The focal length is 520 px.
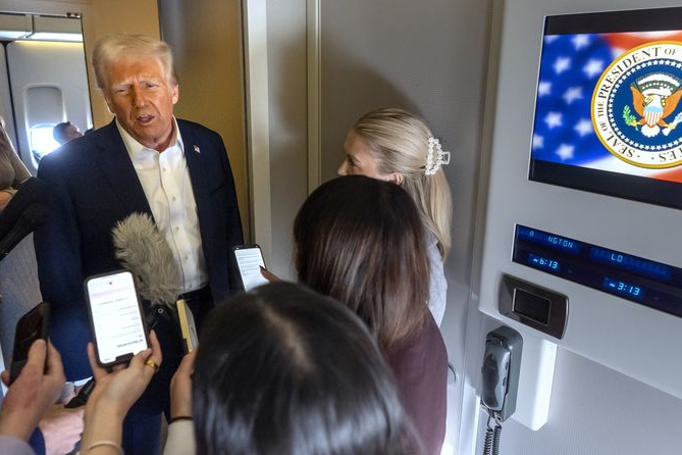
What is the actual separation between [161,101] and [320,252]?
0.77 m

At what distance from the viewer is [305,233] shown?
991 millimetres

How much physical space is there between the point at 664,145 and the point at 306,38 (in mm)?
1330

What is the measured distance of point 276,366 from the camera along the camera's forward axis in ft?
1.71

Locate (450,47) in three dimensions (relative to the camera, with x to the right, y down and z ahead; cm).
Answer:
(28, -46, 133)

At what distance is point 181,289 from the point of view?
1458 mm

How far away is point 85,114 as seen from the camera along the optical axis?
4.77 feet

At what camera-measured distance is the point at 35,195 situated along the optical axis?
1.37 m

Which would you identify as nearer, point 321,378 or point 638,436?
point 321,378

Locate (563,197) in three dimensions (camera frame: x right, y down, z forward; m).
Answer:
(0.41, -0.05, 0.94)

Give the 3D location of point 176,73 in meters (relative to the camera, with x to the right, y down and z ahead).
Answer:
(-0.47, -0.44, 1.55)

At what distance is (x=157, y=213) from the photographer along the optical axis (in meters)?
1.47

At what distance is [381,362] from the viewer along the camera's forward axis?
579 mm

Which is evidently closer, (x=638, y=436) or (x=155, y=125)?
(x=638, y=436)

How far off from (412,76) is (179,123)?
677 mm

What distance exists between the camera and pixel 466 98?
4.29ft

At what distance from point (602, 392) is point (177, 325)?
1.06 metres

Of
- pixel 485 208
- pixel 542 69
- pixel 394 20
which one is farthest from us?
pixel 394 20

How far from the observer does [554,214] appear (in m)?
0.96

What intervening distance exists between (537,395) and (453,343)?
31 centimetres

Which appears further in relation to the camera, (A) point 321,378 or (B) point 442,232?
(B) point 442,232

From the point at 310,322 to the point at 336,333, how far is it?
0.10ft

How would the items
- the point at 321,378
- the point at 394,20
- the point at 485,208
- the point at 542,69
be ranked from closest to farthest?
the point at 321,378 → the point at 542,69 → the point at 485,208 → the point at 394,20
